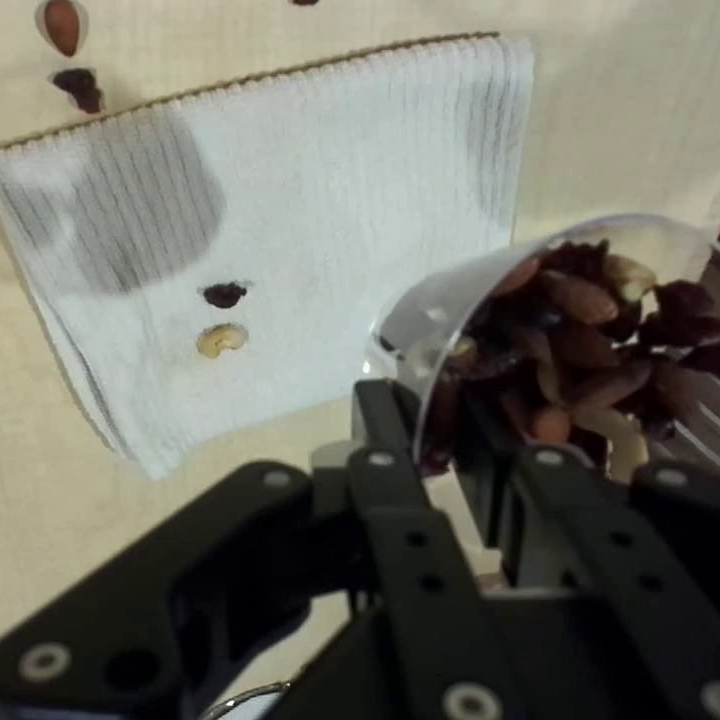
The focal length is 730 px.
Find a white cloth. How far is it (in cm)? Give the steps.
Location: (342, 219)
Endpoints: (43, 326), (522, 141)
Span in the image = sqrt((522 - 43)^2 + (326 - 141)^2) = 513 px
Actual span: about 23.3 cm
Distance = focal length * actual span / span in the image = 730 * 23.3 / 513 = 33.2 cm
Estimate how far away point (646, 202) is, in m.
0.39
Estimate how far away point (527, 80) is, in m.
0.31
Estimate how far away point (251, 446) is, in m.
0.43
